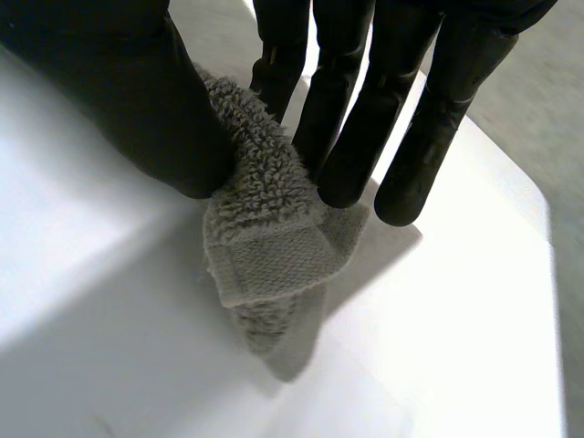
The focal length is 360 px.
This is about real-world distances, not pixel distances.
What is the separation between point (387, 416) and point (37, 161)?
227 millimetres

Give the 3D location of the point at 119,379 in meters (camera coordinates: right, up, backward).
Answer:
(-0.069, -0.066, -0.145)

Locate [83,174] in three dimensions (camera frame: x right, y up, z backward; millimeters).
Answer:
(-106, 21, -184)

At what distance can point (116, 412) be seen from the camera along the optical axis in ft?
0.453

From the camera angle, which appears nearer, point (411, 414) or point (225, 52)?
point (411, 414)

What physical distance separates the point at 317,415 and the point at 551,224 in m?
0.634

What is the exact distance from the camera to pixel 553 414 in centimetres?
27.2

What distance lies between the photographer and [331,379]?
0.631 ft

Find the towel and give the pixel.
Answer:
[275, 256]

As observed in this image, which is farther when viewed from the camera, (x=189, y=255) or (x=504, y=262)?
(x=504, y=262)

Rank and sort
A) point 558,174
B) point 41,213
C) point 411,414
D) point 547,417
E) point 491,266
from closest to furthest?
point 41,213, point 411,414, point 547,417, point 491,266, point 558,174

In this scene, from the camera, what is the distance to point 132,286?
0.166 m

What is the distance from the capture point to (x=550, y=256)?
444 millimetres

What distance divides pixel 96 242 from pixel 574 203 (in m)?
0.704

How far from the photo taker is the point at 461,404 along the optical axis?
0.229 m

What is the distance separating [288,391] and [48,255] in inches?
5.02

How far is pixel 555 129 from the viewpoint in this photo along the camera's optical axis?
0.556 m

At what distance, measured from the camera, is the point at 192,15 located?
0.318 m
